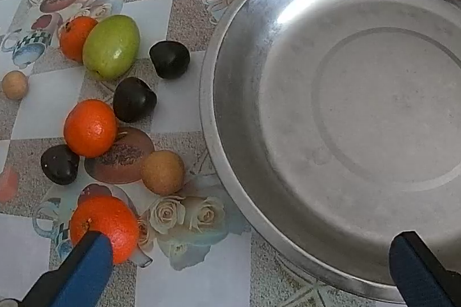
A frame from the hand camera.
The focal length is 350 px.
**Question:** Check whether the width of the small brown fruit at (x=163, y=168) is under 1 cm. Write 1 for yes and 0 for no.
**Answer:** 0

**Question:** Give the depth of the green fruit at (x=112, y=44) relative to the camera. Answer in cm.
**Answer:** 21.5 cm

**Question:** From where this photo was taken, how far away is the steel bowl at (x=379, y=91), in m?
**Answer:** 0.207 m

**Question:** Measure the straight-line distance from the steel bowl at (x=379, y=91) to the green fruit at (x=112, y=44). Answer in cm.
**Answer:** 17.5 cm

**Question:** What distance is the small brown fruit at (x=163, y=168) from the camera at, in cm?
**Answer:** 18.6 cm

